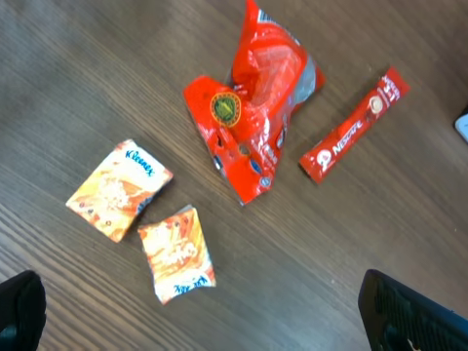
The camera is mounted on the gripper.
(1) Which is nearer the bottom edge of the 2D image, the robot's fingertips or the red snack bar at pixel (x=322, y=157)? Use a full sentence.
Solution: The robot's fingertips are nearer the bottom of the 2D image than the red snack bar at pixel (x=322, y=157).
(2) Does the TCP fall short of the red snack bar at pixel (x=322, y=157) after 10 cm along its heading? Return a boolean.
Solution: True
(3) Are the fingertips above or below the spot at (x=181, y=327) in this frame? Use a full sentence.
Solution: In the frame, the fingertips are above the spot at (x=181, y=327).
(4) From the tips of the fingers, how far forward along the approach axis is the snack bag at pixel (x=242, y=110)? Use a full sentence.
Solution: To be level with the snack bag at pixel (x=242, y=110), the gripper must still advance 17.0 cm.
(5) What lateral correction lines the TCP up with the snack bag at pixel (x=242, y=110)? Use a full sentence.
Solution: The left/right gap between the gripper fingers and the snack bag at pixel (x=242, y=110) measures 3.1 cm to the right.
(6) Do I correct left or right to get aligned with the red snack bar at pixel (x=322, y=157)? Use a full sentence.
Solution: For alignment with the red snack bar at pixel (x=322, y=157), the direction of travel is right.
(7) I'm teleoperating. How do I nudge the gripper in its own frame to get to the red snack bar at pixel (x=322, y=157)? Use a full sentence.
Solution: It's 12.0 cm to the right, 4.9 cm down and 22.0 cm forward.
